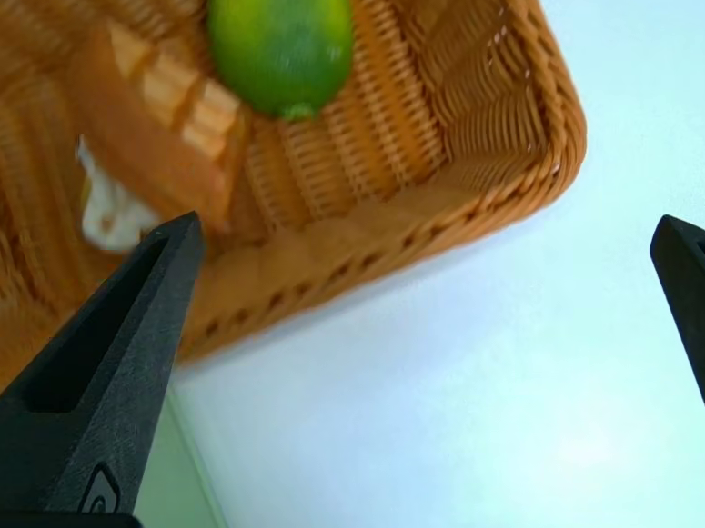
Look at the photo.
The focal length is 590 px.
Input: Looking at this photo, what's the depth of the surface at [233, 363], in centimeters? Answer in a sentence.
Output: Seen from the camera, the surface at [233, 363] lies at a depth of 30.8 cm.
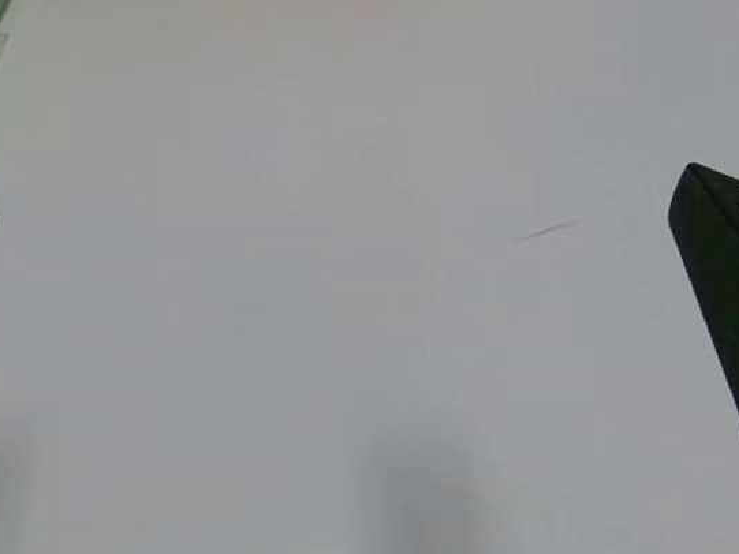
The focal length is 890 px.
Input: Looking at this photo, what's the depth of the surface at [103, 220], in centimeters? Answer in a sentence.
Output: Seen from the camera, the surface at [103, 220] lies at a depth of 26.3 cm.
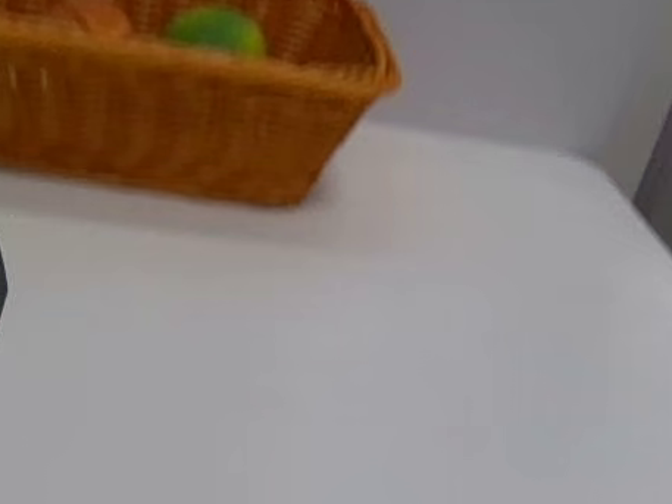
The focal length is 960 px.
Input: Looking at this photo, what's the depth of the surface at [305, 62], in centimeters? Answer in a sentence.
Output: Seen from the camera, the surface at [305, 62] lies at a depth of 60.9 cm.
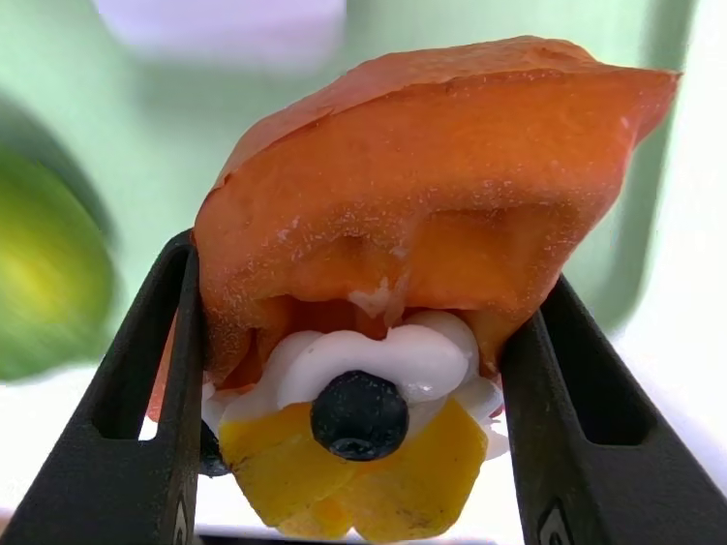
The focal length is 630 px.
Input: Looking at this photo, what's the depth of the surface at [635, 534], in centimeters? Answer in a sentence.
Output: Seen from the camera, the surface at [635, 534] lies at a depth of 7.4 cm.
